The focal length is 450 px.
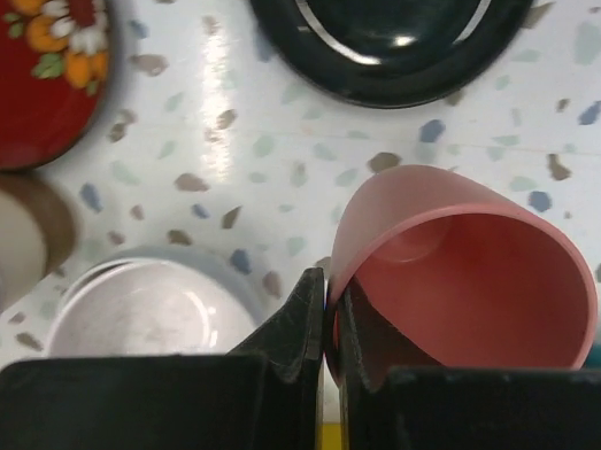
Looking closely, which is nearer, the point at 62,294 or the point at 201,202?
the point at 201,202

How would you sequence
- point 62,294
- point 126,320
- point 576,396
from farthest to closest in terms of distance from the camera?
point 62,294 > point 126,320 > point 576,396

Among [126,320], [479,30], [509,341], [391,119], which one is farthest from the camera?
[126,320]

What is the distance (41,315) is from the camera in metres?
0.334

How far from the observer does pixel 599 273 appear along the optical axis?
0.280 metres

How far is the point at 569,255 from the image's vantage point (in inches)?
4.54

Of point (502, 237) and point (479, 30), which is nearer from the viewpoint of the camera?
point (502, 237)

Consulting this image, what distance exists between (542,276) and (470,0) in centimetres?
16.1

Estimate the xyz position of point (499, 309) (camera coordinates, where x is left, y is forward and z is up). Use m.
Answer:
(-0.072, 0.157, -0.030)

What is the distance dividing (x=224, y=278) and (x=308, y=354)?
0.576ft

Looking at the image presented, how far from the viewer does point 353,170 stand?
273mm

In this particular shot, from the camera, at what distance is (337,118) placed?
10.38 inches

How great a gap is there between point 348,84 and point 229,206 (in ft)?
0.351

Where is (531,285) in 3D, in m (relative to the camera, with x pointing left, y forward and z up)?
(-0.077, 0.145, -0.020)

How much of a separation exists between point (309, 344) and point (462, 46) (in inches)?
7.99

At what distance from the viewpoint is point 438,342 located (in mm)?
164

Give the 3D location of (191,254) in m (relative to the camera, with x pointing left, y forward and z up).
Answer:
(0.063, 0.270, -0.017)

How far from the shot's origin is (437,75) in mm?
234

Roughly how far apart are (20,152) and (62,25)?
7.6cm

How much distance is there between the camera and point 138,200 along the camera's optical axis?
294mm

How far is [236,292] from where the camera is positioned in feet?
0.815

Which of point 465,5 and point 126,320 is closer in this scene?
point 465,5

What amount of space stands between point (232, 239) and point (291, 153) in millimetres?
69
